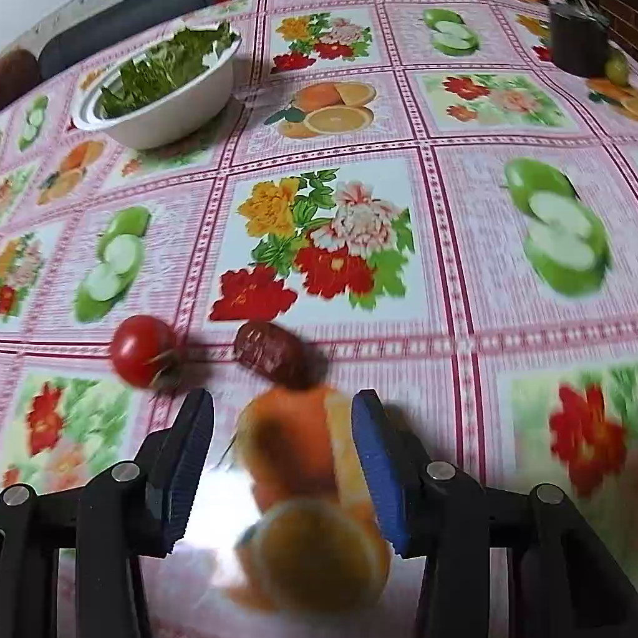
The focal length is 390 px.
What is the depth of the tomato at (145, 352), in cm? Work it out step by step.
Real size ≈ 3.0 cm
Edges: (145, 315), (145, 388)
Size in the image = 388 - 315 = 73 px
Depth = focal length × real size / size in the image = 390 × 3.0 / 73 = 16.0 cm
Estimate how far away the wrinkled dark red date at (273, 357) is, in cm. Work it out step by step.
Real size ≈ 1.9 cm
Edges: (264, 376), (287, 330)
Size in the image = √((287 - 264)² + (376 - 330)²) = 51 px
Depth = focal length × real size / size in the image = 390 × 1.9 / 51 = 14.5 cm
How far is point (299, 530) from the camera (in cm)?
11.4
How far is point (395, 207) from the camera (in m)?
0.179
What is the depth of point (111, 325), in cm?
19.1
